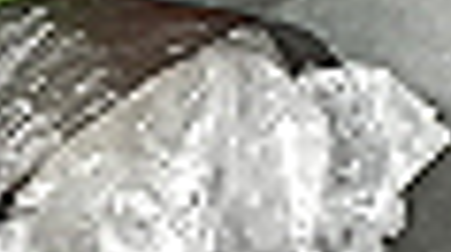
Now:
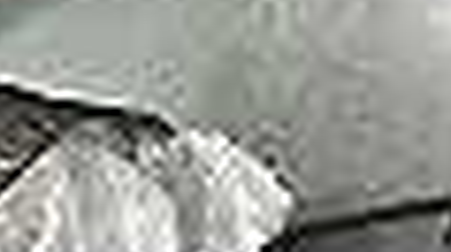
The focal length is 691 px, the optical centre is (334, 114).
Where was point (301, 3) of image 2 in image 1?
hidden
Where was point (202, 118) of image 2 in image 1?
out of view
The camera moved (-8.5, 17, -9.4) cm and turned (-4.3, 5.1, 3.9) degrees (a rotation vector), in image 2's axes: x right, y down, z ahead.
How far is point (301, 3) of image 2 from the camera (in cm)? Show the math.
Same point in image 1: hidden, so can't triangulate
Depth by eye ≈ 83.1 cm
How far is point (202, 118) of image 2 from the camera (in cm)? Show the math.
Same point in image 1: out of view, so can't triangulate
Depth by eye ≈ 92.8 cm
